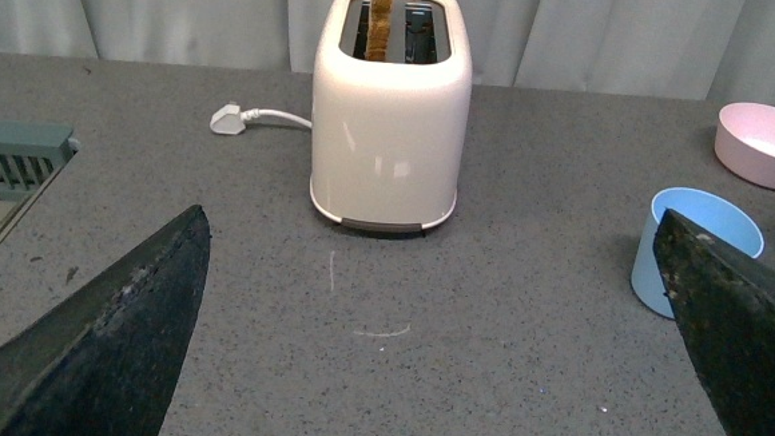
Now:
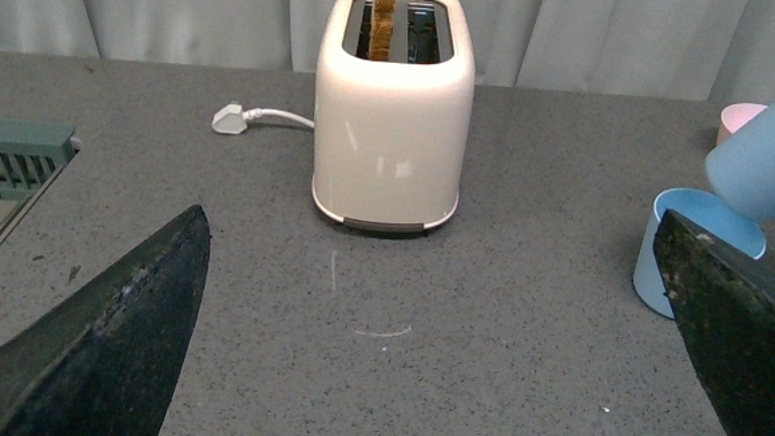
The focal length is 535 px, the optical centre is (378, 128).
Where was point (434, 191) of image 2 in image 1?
[432, 192]
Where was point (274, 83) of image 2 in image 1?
[272, 83]
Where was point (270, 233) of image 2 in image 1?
[268, 233]
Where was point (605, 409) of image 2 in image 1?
[603, 409]
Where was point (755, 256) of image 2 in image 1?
[753, 255]
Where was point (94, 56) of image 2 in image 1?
[92, 57]
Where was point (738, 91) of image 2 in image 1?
[736, 90]
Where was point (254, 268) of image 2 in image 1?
[252, 268]
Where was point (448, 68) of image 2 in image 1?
[445, 68]
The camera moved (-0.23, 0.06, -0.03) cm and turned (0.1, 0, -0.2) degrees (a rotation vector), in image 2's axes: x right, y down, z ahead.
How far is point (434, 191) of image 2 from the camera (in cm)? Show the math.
In image 1: (432, 192)
Lens distortion: small
Corrected for the turn = (432, 192) rotated by (-0.1, 0, 0.2) degrees = (432, 193)
Shift in x = 432 - 434 = -2 px, too small to triangulate
Depth by eye ~ 45.9 cm
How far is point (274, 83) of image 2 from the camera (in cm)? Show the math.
In image 1: (272, 83)
Lens distortion: small
Corrected for the turn = (272, 83) rotated by (-0.1, 0, 0.2) degrees = (272, 84)
Shift in x = 272 - 274 = -2 px, too small to triangulate
Depth by eye ~ 70.9 cm
